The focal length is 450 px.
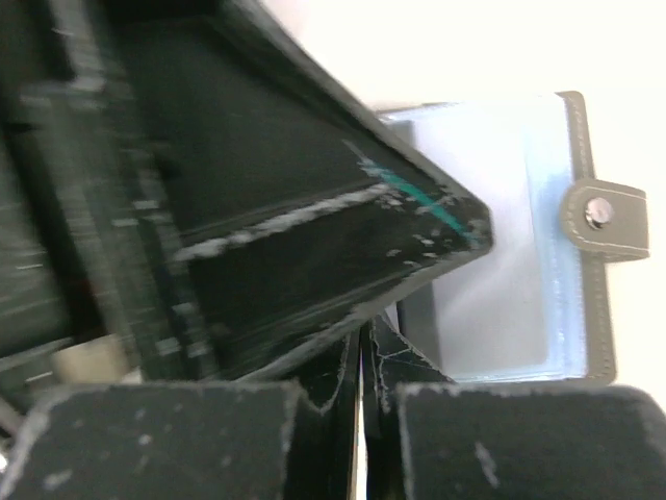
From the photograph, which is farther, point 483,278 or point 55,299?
point 483,278

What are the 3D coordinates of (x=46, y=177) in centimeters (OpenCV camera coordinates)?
(-3.9, -1.0, 6.4)

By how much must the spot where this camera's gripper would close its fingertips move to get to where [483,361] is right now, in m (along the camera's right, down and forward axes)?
(0.043, 0.022, 0.004)

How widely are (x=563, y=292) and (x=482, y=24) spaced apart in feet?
0.33

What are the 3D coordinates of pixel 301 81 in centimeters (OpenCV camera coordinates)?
(-0.6, -3.1, 8.3)

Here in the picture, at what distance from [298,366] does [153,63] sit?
0.187 ft

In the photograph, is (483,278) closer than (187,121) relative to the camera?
No

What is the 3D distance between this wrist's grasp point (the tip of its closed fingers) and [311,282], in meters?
0.06

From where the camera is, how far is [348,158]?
0.299 feet

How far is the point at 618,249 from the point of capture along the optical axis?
14.3 cm

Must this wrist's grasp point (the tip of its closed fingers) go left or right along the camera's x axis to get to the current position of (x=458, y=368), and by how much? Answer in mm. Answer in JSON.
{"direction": "right", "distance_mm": 34}

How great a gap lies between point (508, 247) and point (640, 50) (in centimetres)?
8.7

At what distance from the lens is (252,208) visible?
82 mm

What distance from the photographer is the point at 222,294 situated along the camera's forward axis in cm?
7.9

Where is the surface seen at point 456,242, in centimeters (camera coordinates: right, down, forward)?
(2.9, -0.2, 10.5)

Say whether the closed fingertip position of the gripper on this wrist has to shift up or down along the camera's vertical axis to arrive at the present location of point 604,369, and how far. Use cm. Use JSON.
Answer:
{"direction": "down", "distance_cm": 2.4}

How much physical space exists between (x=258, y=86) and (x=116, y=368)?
52 millimetres

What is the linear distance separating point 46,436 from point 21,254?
0.04m

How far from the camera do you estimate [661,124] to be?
15.1 centimetres

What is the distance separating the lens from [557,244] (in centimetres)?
14.8

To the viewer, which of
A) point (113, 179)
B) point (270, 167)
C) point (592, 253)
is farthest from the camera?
point (592, 253)

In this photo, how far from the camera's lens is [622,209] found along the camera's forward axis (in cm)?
14.4

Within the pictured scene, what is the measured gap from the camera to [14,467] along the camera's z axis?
0.108 feet

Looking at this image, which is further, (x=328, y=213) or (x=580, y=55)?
(x=580, y=55)

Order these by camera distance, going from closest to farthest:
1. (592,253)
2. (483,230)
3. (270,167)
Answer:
(270,167) < (483,230) < (592,253)

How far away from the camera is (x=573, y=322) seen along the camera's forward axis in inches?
5.93
